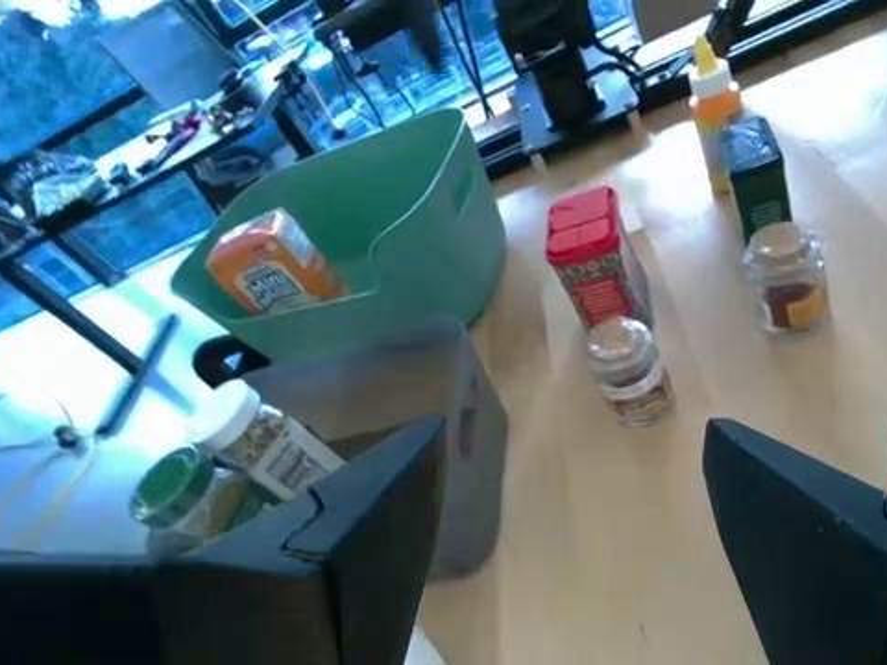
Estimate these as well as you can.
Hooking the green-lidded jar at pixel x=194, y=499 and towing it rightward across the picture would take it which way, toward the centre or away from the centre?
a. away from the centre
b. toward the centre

b.

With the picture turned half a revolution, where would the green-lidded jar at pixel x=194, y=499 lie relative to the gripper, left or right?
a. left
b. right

b.

